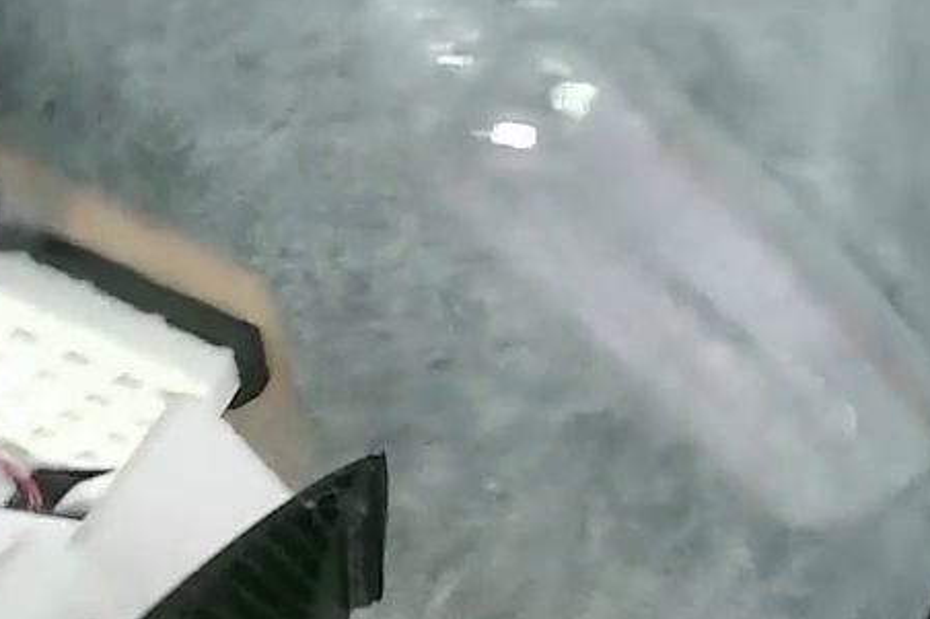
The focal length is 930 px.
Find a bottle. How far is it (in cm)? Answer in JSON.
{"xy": [649, 229], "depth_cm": 17.7}
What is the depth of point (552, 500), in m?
0.207
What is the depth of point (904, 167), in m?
0.168
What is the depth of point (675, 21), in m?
0.160
